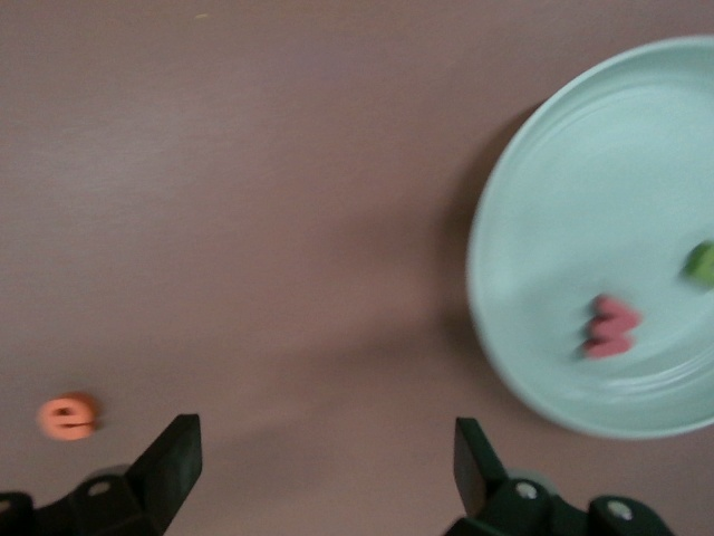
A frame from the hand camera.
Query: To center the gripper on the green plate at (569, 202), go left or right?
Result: right
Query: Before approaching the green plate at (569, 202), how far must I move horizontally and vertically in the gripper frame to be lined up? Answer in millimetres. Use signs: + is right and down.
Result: [122, -87]
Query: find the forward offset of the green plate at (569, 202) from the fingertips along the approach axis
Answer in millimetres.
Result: 72
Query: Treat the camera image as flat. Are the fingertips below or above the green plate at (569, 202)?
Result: below
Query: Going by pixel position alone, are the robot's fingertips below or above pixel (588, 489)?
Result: above
